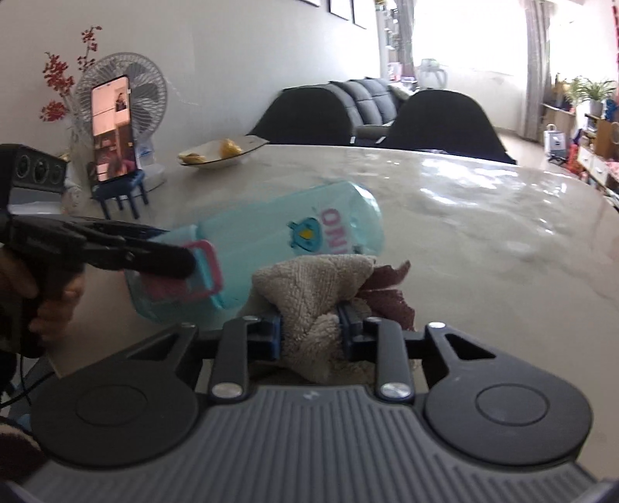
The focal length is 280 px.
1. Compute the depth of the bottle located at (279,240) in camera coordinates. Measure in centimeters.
16.9 cm
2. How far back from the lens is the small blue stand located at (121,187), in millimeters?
324 mm
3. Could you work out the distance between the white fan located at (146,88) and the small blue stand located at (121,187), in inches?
7.7 in
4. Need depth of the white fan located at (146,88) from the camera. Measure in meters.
0.381 m
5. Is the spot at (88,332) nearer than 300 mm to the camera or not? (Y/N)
Y
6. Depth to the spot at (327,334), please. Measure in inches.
4.0 in
